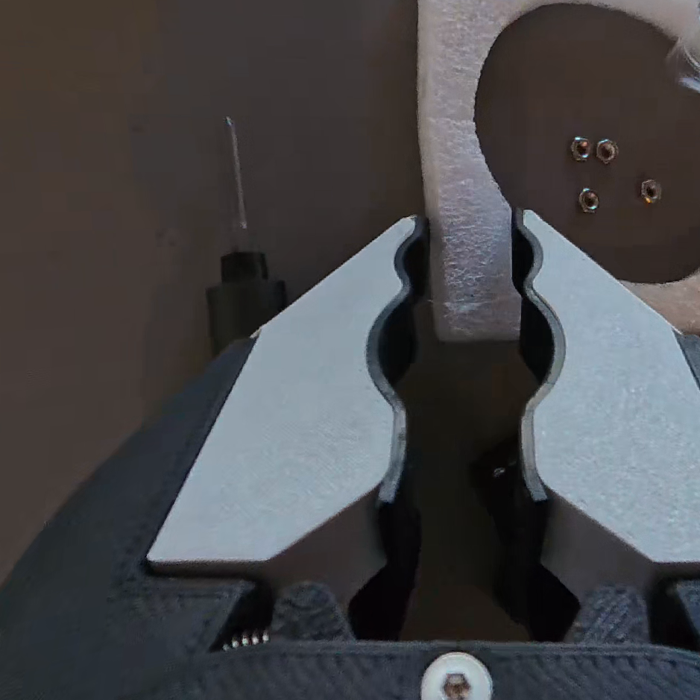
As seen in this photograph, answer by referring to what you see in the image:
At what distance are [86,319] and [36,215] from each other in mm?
25

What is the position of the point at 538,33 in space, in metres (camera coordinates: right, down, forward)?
(0.056, -0.094, 0.161)

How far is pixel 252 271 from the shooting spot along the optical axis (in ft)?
0.453

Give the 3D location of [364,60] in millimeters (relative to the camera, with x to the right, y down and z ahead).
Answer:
(4, -78, 155)

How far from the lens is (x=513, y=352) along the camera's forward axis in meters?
0.156

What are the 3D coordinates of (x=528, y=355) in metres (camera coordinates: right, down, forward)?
(0.034, 0.001, 0.108)

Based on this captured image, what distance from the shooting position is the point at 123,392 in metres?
0.145

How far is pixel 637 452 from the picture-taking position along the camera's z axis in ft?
0.236

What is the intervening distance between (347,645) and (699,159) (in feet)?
0.575

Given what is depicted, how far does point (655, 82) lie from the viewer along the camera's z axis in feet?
0.541

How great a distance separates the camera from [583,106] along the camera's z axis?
16.2 centimetres

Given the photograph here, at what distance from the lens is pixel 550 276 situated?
10.2cm

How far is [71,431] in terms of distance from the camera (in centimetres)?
14.4

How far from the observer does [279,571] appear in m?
0.070

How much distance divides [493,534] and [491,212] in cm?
8.2
